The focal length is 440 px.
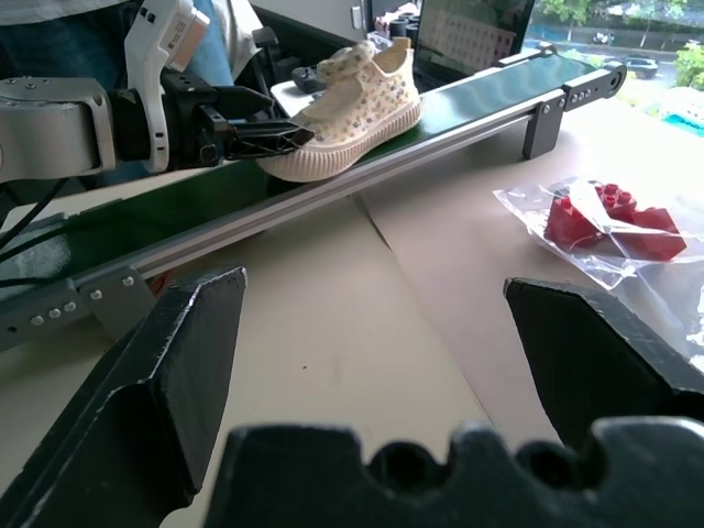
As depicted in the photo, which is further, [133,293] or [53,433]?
[133,293]

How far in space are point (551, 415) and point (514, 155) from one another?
17.89 inches

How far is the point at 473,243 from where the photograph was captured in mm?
384

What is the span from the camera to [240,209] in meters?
0.342

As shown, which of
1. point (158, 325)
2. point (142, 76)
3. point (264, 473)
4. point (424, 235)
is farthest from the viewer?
point (424, 235)

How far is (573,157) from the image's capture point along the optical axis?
47.0 cm

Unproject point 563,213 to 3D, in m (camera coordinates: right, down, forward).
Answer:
(0.175, -0.042, 0.349)

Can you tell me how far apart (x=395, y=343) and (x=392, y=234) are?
12.3 centimetres

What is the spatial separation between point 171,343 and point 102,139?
0.871 ft

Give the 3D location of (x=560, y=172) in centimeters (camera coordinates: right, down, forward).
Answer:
(22.3, -9.8, 45.1)

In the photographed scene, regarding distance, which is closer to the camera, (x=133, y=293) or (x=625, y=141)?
(x=133, y=293)

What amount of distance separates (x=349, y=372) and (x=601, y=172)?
1.129ft

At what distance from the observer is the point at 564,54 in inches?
20.71

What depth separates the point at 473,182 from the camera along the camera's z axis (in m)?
0.452

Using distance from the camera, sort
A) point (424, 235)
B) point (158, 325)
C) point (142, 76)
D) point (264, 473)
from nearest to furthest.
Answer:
point (264, 473), point (158, 325), point (142, 76), point (424, 235)

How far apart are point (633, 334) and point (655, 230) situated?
1.095 feet

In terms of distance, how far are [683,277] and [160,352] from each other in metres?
0.373

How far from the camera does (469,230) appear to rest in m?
0.398

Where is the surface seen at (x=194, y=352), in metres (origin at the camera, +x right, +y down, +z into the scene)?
(-0.024, 0.014, 0.068)

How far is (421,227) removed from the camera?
405 mm

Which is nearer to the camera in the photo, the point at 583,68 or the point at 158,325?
the point at 158,325

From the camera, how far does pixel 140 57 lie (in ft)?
0.887

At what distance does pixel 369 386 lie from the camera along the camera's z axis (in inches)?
11.33
